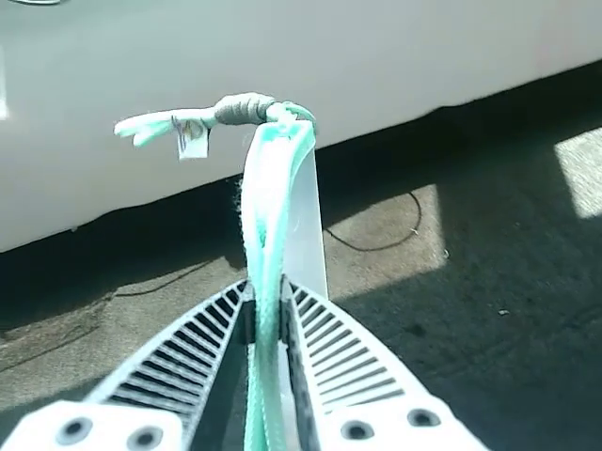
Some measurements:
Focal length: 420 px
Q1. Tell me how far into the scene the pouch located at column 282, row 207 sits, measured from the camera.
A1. 140 millimetres

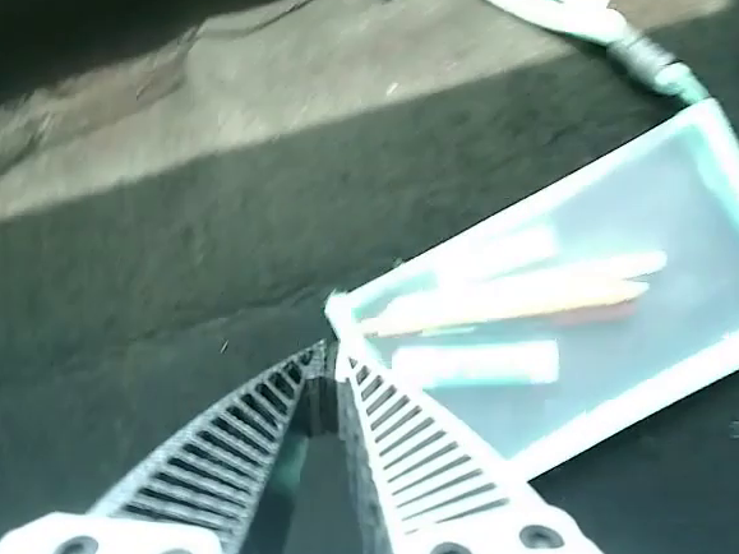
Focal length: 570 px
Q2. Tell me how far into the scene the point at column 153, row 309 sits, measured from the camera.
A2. 374 millimetres

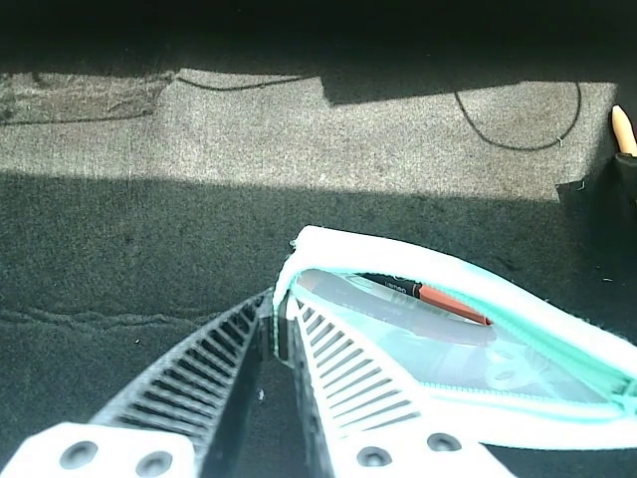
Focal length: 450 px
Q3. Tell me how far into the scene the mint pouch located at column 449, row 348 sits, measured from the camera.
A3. 177 millimetres

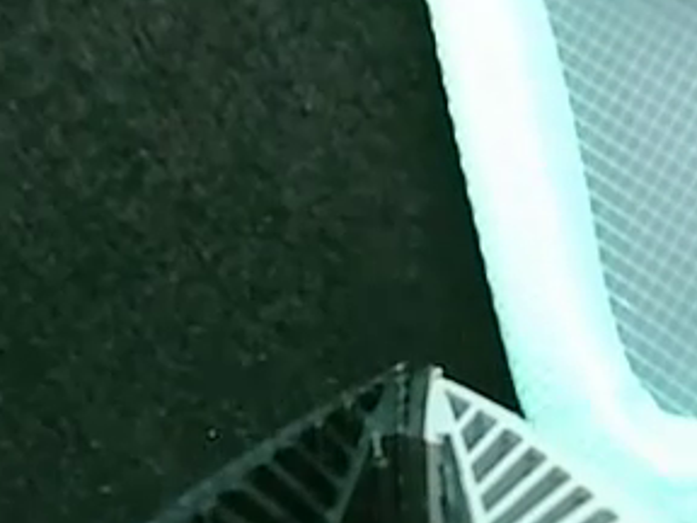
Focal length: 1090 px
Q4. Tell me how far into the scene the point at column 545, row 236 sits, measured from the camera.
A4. 150 millimetres

